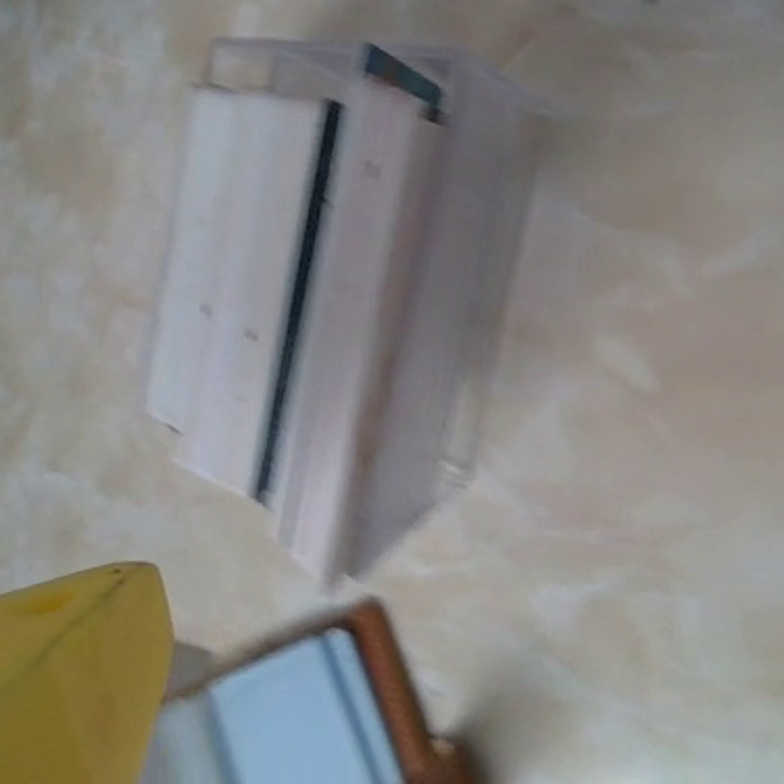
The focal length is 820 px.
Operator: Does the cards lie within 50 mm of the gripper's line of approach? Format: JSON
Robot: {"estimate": true}
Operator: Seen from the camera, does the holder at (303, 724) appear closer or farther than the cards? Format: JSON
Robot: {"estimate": "farther"}
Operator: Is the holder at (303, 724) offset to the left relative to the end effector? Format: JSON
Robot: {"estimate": true}
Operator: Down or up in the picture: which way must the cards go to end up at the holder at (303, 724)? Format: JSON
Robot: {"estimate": "down"}
